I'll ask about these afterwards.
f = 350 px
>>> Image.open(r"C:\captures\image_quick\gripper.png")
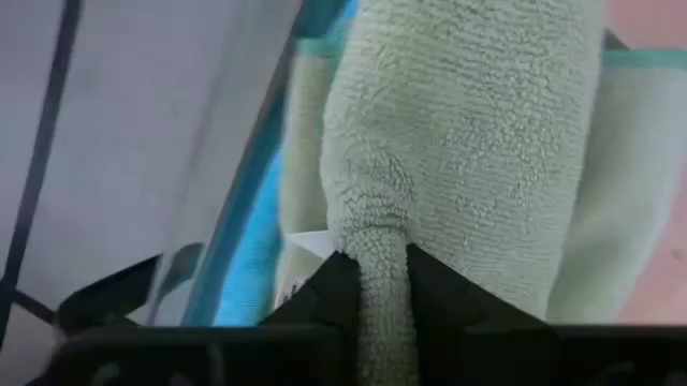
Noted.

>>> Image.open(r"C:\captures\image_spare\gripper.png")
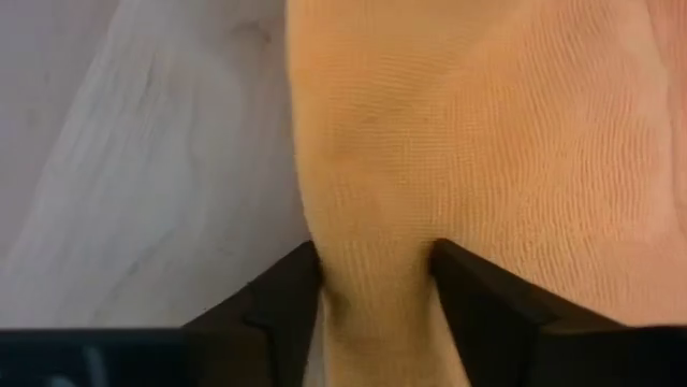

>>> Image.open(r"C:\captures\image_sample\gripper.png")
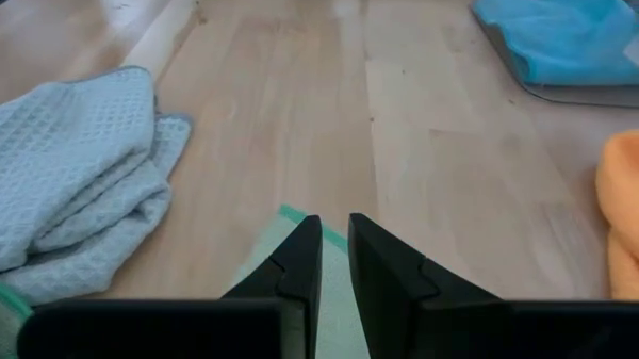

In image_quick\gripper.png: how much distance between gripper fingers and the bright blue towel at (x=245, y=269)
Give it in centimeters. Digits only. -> 8.6
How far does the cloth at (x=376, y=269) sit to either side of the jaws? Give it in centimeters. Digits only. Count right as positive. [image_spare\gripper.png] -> -0.2
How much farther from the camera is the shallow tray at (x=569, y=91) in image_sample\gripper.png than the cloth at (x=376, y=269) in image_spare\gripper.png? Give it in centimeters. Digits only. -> 22.9
